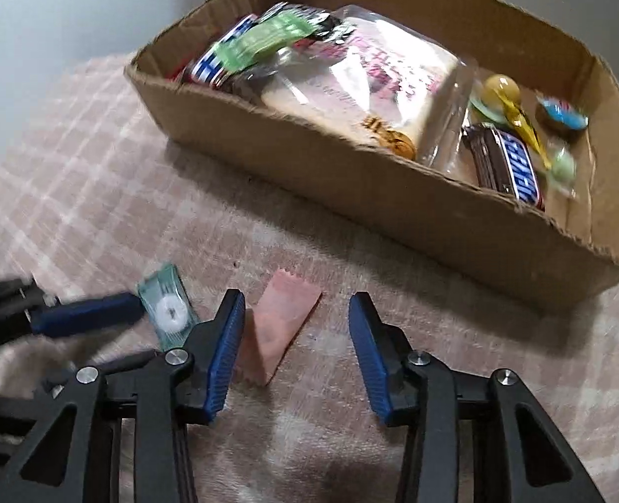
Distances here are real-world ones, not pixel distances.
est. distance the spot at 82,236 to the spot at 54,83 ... 33.7 centimeters
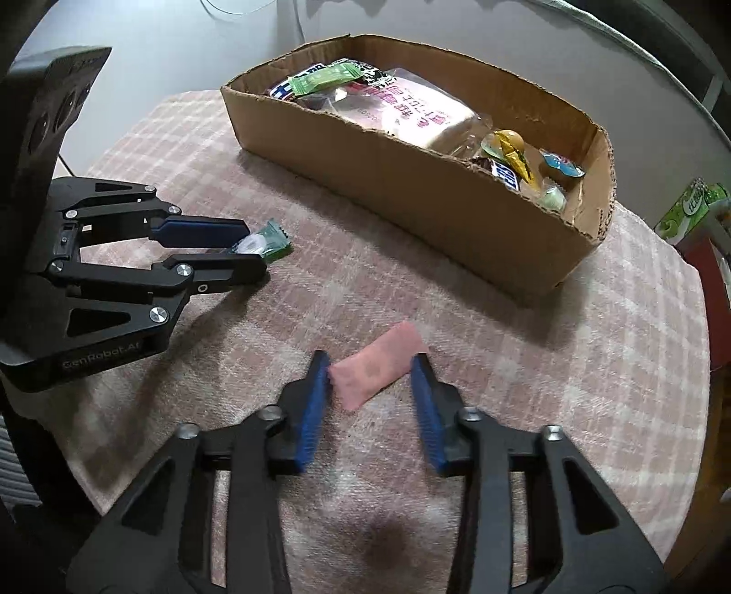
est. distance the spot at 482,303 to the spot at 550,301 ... 4.6 centimeters
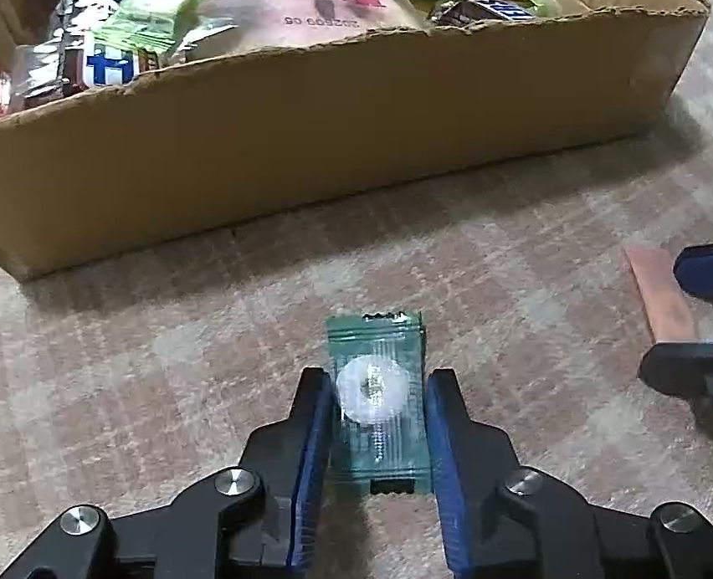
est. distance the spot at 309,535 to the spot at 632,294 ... 12.2 centimeters
